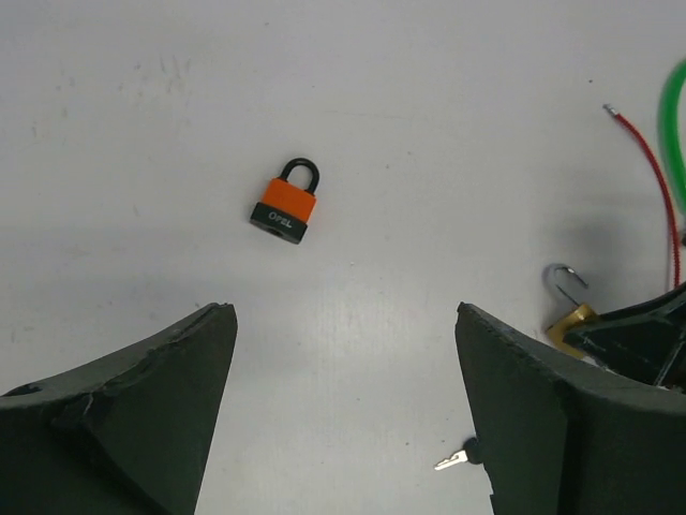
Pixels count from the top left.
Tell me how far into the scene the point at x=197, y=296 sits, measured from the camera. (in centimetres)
34.3
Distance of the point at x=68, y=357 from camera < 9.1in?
No
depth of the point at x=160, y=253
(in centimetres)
33.9
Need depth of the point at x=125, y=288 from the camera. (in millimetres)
331
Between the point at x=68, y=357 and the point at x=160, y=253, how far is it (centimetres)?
10.3
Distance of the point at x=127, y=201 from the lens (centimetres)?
33.7
